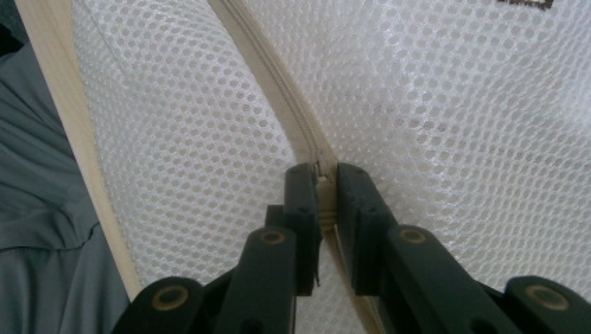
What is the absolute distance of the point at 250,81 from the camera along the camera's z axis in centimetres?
9.5

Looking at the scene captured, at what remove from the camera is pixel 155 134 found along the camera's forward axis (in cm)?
9.5

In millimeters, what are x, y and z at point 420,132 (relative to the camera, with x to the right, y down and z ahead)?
(48, -13, 116)

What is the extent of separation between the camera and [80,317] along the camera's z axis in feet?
0.583

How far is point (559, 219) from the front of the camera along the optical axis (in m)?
0.126

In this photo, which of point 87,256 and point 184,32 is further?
point 87,256

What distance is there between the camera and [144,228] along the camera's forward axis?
106mm

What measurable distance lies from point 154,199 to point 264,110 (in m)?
0.046

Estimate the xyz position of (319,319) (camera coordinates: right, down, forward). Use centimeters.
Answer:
(0.8, 4.7, 9.3)

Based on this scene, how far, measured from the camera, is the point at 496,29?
11.2 centimetres

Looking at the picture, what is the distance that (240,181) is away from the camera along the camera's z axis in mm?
93

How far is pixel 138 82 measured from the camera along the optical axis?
0.096 m

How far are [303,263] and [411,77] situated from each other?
83 mm

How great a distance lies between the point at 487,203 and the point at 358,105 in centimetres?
6.5

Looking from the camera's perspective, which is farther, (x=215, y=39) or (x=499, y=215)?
(x=499, y=215)

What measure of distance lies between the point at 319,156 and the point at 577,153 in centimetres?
11.3

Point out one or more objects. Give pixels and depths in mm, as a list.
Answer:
- zipper (279, 89): 98 mm
